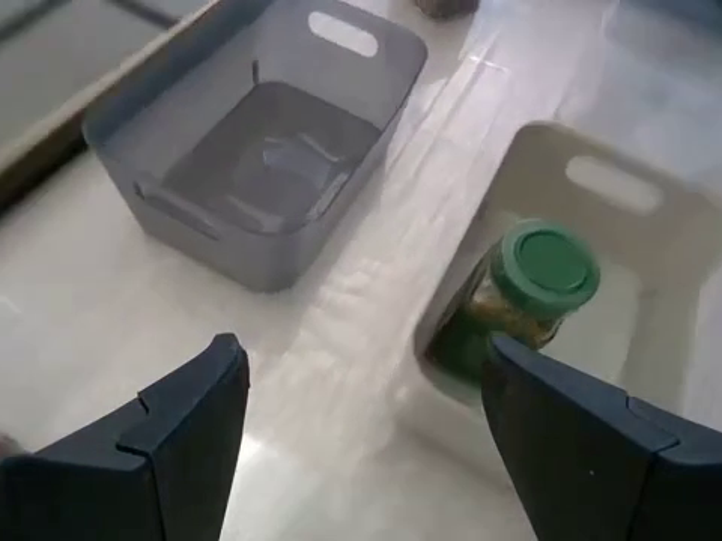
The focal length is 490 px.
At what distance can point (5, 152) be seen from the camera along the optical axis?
0.316 meters

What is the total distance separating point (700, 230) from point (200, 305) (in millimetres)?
304

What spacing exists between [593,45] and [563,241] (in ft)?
1.253

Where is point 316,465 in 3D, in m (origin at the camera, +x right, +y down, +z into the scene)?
(-0.025, 0.107, 0.265)

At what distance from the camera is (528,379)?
0.086m

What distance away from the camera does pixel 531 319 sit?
8.69 inches

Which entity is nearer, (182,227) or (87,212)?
(182,227)

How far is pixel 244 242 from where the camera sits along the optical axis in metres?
0.251

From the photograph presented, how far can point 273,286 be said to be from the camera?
0.301 metres

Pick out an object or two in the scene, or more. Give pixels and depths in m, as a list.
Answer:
- white bin (674, 226): 0.314 m
- grey bin (260, 157): 0.364 m
- green-lidded jar (527, 295): 0.209 m

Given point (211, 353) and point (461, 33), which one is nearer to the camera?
point (211, 353)

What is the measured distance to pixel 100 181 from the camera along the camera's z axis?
333 millimetres

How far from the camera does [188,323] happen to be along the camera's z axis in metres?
0.292

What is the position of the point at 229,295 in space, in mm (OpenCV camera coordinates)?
(-85, 16, 306)

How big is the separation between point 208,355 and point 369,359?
217 millimetres

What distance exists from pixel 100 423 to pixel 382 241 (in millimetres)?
290

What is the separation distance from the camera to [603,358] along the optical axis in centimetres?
32.4

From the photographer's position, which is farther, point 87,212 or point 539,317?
point 87,212
